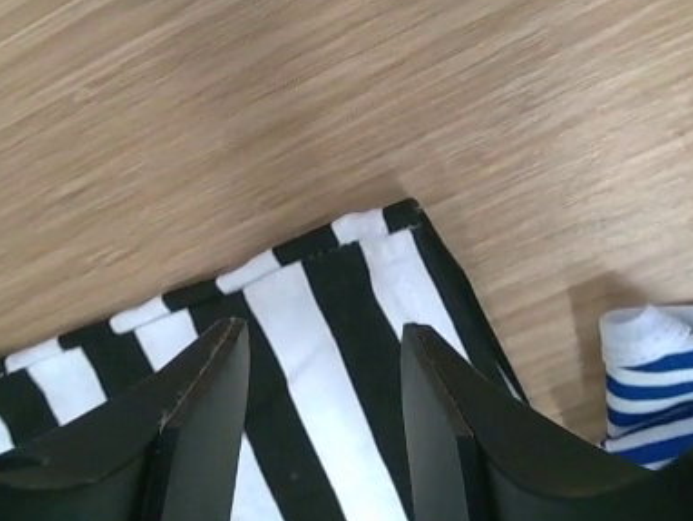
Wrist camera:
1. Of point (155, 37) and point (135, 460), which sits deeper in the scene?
Point (155, 37)
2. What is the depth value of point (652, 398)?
19.1 centimetres
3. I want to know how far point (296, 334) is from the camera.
21.7 centimetres
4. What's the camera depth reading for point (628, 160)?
19.8 centimetres
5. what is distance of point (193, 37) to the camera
19.9 centimetres
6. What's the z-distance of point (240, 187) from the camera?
20.8 centimetres
